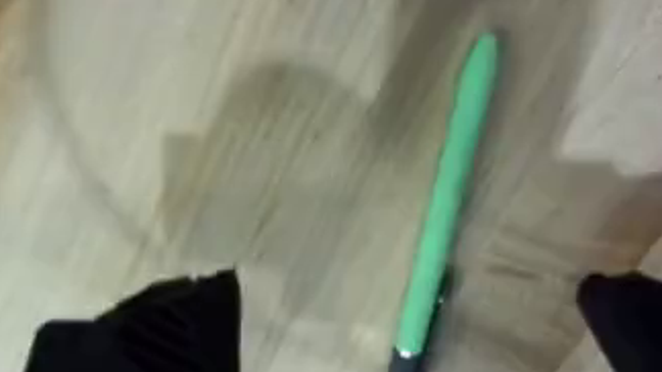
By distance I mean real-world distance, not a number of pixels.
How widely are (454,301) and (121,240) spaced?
126 mm

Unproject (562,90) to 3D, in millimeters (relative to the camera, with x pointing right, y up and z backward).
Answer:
(73, 30, -250)

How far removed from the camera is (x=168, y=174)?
26.9 cm

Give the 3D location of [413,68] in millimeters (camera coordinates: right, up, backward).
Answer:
(26, 38, -252)

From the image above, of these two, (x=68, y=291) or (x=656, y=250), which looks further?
(x=68, y=291)

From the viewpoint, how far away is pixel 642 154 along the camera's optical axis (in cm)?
25.4

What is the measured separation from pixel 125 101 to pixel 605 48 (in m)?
0.159

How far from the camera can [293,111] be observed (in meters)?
0.259

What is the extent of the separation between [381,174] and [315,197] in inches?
0.96

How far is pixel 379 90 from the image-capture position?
255 mm

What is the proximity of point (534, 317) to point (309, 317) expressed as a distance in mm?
80

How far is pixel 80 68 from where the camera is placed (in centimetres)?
26.1

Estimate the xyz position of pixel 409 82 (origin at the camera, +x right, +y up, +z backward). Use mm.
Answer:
(25, 34, -253)

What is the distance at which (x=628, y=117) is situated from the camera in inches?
9.87

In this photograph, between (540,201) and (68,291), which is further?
(68,291)

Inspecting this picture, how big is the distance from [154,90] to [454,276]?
0.126m

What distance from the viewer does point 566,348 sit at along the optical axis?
0.902 ft

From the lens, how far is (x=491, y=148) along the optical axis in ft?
0.843

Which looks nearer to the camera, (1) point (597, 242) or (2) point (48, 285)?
(1) point (597, 242)

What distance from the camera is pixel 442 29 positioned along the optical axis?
248 millimetres

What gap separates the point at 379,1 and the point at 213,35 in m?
0.056
